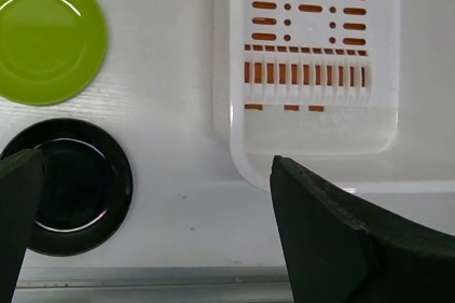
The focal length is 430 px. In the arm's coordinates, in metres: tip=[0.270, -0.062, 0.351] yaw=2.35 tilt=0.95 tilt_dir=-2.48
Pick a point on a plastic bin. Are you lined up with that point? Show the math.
Plastic bin: pixel (363, 56)
Spot straight below the gripper: (118, 147)
Error right in the image ≈ 0.292 m
Error up in the image ≈ 0.112 m
Image right, in the arm's axes = (cos(yaw), sin(yaw)) = (cos(2.35), sin(2.35)) = (-0.703, 0.711)
Image up, in the arm's axes = (-sin(yaw), cos(yaw)) = (-0.711, -0.703)
Move = error right · image right + error up · image up = 0.292 · (-0.703, 0.711) + 0.112 · (-0.711, -0.703) = (-0.285, 0.129) m
Target = tip + move = (0.270, -0.062) + (-0.285, 0.129) = (-0.015, 0.067) m
Length of the move = √((-0.285)² + 0.129²) = 0.313 m
Lined up (within 0.02 m)? 0.313 ≥ 0.02, so no
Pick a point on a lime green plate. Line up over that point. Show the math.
Lime green plate: pixel (36, 25)
Spot straight below the gripper: (118, 147)
Error right in the image ≈ -0.093 m
Error up in the image ≈ 0.134 m
Image right, in the arm's axes = (cos(yaw), sin(yaw)) = (cos(2.35), sin(2.35)) = (-0.703, 0.711)
Image up, in the arm's axes = (-sin(yaw), cos(yaw)) = (-0.711, -0.703)
Move = error right · image right + error up · image up = -0.093 · (-0.703, 0.711) + 0.134 · (-0.711, -0.703) = (-0.030, -0.160) m
Target = tip + move = (0.270, -0.062) + (-0.030, -0.160) = (0.240, -0.222) m
Length of the move = √((-0.030)² + (-0.160)²) = 0.163 m
Lined up to begin with (within 0.02 m)? 0.163 ≥ 0.02, so no
